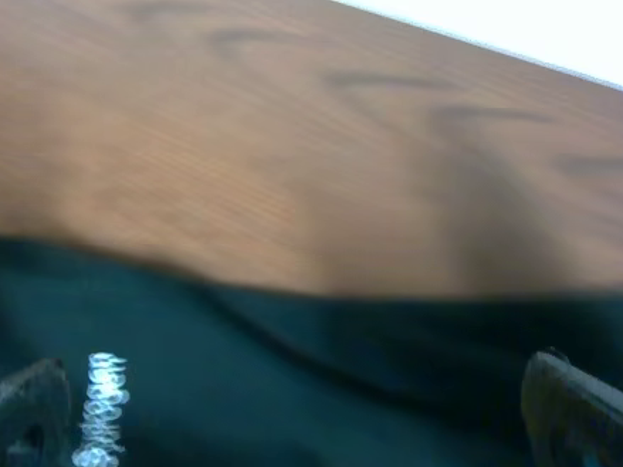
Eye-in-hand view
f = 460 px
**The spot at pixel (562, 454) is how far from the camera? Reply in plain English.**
Its depth is about 8.6 cm.

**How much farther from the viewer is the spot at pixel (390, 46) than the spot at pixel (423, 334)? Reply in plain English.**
The spot at pixel (390, 46) is 11.0 cm farther back.

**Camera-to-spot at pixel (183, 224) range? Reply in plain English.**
Depth: 32.2 cm.

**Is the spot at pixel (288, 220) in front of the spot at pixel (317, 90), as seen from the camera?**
yes

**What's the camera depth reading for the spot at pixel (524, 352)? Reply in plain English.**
That's 29.6 cm.

